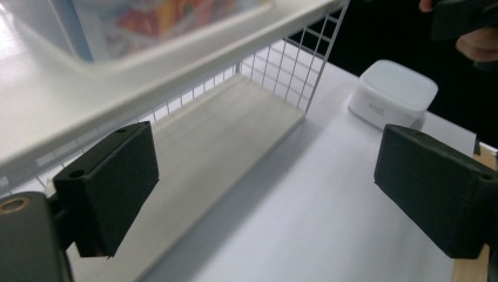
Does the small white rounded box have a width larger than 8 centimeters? Yep.
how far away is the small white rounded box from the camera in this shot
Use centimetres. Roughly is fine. About 41 centimeters.
